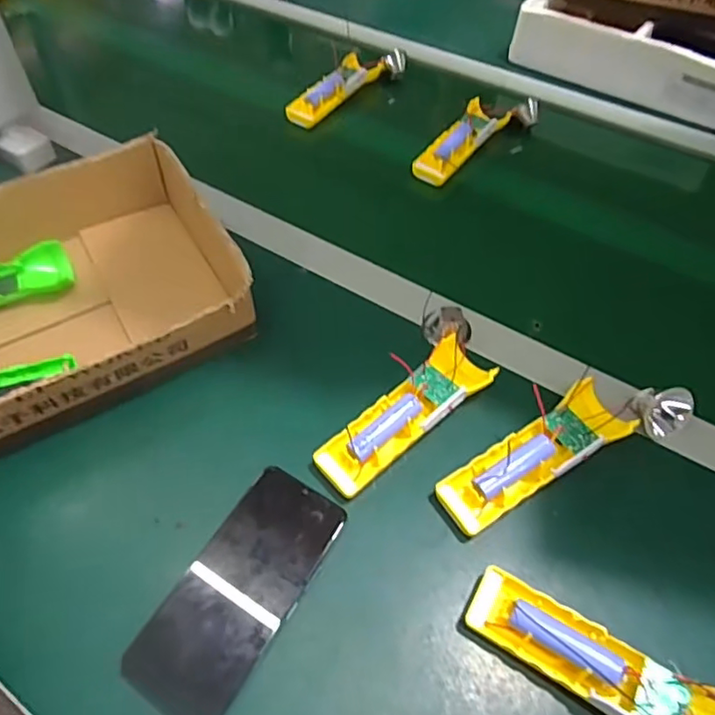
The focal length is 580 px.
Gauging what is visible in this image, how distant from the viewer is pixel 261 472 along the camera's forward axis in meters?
0.440

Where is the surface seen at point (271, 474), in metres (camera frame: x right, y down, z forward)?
(-0.066, 0.088, 0.439)

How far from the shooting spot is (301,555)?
16.11 inches

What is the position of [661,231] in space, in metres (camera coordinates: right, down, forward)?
(0.452, -0.190, 0.886)

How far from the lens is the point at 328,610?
391 mm

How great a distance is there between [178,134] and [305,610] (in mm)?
582

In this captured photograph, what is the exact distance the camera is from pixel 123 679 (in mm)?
363

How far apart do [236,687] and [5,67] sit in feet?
2.103

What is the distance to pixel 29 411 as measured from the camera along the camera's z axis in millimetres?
417

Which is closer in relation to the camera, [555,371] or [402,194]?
[555,371]

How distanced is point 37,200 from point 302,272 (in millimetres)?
260

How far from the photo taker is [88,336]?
0.503 meters

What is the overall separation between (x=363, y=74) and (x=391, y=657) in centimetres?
68.6

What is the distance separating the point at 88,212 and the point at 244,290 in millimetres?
222

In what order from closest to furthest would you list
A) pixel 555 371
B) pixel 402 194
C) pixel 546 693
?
1. pixel 546 693
2. pixel 555 371
3. pixel 402 194

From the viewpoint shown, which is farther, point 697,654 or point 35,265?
point 35,265

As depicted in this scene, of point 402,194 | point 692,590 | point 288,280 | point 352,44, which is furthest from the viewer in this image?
point 352,44

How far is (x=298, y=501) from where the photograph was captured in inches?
16.90

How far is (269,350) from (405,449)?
0.153 metres

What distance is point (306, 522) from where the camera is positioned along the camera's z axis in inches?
16.61

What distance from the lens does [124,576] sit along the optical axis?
0.398 metres

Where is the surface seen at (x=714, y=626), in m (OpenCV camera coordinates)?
(0.235, 0.177, 0.408)

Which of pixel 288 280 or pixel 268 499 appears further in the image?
pixel 288 280
